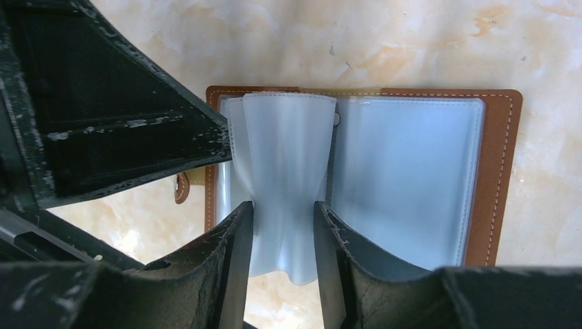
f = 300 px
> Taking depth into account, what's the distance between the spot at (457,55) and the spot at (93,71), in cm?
Approximately 15.3 centimetres.
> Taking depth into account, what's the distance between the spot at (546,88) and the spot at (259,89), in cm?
Approximately 13.8 centimetres.
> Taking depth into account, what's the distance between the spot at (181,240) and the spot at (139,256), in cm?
Approximately 4.2 centimetres.
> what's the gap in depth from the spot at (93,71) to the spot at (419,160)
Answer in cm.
Approximately 3.7 centimetres.
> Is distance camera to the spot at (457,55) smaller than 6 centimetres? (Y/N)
N.
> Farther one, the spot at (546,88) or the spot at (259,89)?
The spot at (259,89).
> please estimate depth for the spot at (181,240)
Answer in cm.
Approximately 20.4 centimetres.
